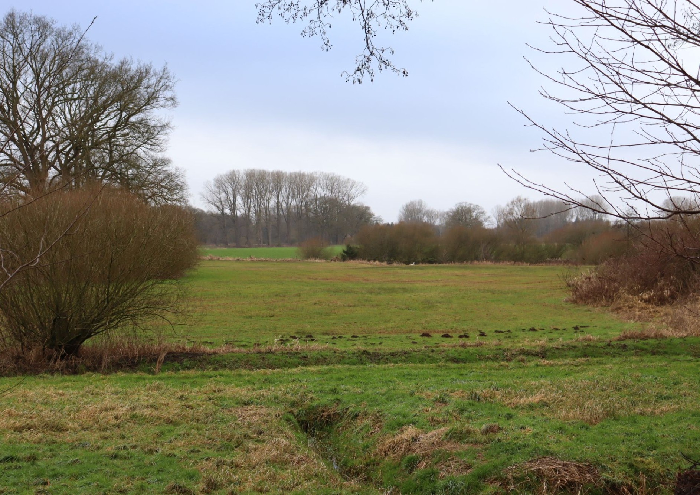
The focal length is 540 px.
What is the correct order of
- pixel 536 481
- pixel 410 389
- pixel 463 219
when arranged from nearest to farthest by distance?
pixel 536 481, pixel 410 389, pixel 463 219

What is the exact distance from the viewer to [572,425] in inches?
270

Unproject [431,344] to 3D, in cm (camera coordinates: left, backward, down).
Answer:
(-236, -1556, 280)

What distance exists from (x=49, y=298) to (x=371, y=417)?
8258 millimetres

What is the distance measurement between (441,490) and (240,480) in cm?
214

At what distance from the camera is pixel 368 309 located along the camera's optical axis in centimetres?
2577

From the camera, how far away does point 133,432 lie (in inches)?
270

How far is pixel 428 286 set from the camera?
36.6 metres

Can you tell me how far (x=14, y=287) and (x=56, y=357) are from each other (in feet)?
5.85

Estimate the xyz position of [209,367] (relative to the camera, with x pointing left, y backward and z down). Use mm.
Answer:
(3113, -11961, 2663)

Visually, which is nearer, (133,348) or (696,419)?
(696,419)

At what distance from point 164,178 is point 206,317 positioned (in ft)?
51.2

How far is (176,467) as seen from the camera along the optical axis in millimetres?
5848

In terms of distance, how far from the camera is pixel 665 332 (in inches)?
593

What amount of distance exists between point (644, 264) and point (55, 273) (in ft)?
77.0

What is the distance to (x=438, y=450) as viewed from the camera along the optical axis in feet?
21.1

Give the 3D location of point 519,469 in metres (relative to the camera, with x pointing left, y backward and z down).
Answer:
(-1.80, -5.71, 2.35)

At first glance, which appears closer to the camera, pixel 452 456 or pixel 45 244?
pixel 452 456

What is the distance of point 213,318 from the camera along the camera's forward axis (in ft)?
70.9

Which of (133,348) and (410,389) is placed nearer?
(410,389)

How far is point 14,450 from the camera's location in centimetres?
593

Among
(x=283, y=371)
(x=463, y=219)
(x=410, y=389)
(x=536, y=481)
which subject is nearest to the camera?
(x=536, y=481)

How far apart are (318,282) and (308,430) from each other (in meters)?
29.4
